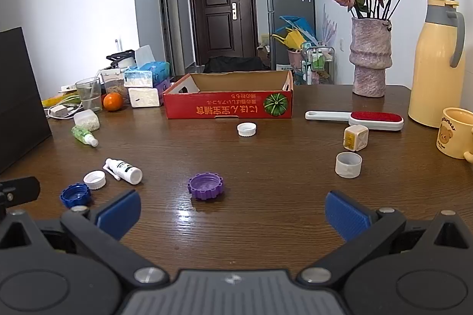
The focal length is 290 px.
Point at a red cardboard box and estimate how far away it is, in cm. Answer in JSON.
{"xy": [242, 95], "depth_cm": 67.7}
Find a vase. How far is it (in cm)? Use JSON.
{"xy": [372, 43], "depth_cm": 72.3}
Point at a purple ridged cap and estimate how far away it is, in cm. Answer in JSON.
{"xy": [204, 186], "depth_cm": 43.3}
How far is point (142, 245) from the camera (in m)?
0.33
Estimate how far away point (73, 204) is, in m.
0.39
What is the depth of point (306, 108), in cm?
74.3
